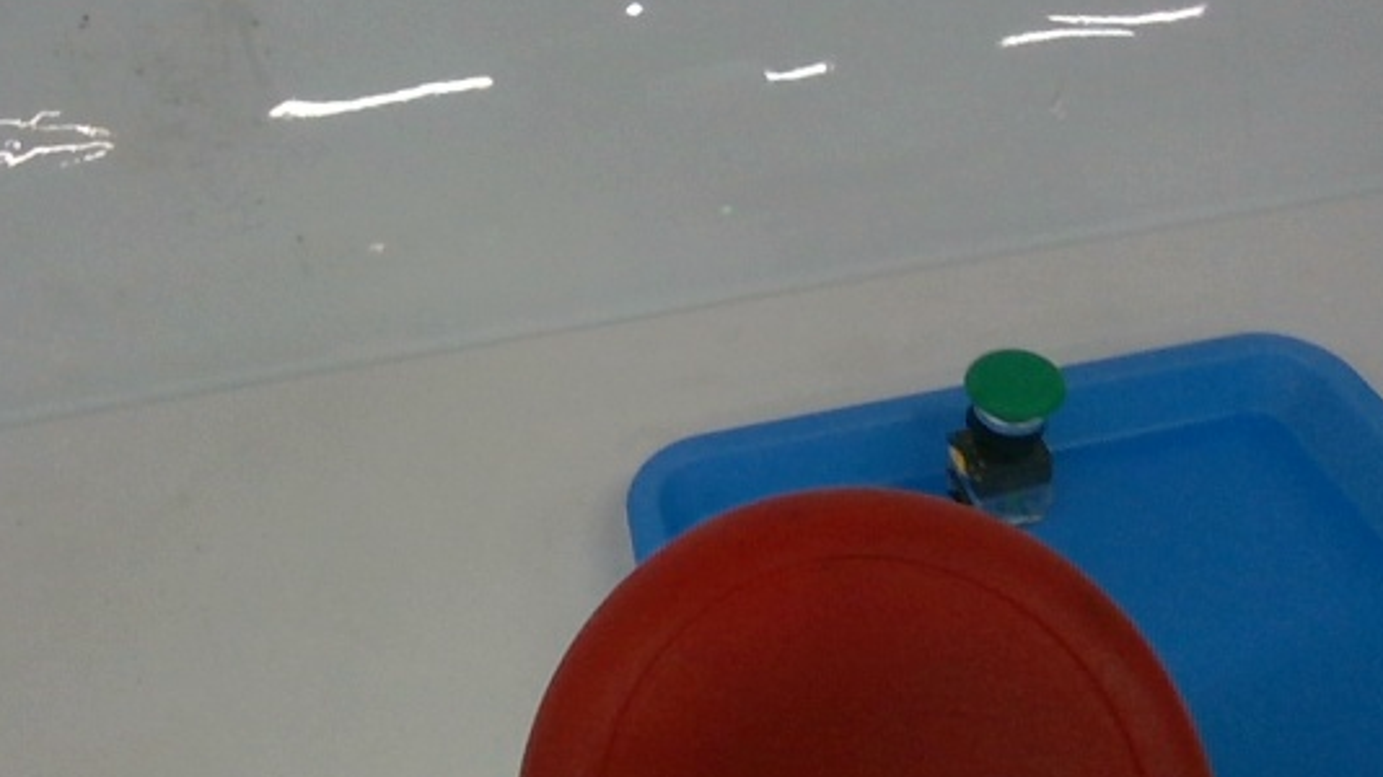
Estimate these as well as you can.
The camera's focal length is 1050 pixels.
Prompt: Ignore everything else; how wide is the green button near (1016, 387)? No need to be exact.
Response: 37 millimeters

